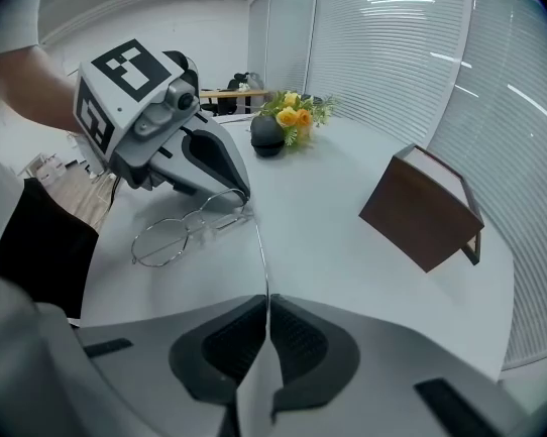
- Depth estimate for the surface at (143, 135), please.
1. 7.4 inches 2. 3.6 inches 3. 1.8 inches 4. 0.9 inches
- 2
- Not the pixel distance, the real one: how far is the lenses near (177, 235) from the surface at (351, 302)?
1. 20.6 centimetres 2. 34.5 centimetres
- 1
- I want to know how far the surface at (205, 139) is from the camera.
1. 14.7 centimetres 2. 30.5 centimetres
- 1
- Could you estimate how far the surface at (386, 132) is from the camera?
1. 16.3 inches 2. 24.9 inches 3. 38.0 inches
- 2
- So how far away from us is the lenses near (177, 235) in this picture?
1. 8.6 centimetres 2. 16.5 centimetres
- 2
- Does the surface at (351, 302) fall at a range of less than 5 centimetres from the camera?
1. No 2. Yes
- 1
